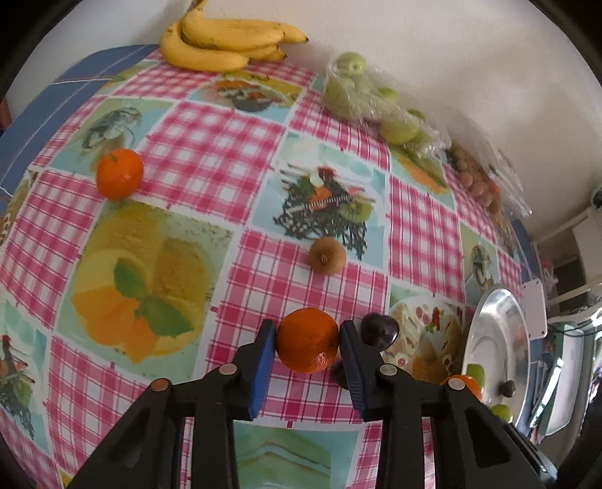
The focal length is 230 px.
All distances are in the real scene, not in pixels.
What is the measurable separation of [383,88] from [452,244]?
0.807 ft

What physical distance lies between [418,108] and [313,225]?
0.298 meters

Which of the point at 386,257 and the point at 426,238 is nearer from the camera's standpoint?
the point at 386,257

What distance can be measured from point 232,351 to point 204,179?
0.417ft

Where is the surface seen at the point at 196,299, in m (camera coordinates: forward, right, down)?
(0.131, -0.067, 0.022)

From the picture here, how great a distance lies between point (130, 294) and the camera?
11.6 centimetres

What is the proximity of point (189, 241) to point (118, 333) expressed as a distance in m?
0.079

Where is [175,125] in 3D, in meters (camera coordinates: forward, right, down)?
(0.164, -0.122, -0.131)

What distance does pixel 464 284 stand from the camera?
224 millimetres

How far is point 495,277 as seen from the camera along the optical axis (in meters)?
0.260

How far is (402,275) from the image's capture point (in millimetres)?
191

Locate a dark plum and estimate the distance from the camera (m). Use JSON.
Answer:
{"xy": [379, 331], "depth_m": 0.142}

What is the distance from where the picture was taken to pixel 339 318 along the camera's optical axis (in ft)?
0.525

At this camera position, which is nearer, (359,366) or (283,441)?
(359,366)

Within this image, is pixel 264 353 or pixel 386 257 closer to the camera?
pixel 264 353

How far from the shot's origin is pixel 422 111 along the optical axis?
0.271 meters

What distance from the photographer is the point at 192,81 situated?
0.191 metres

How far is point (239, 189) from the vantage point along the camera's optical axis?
16.5 cm
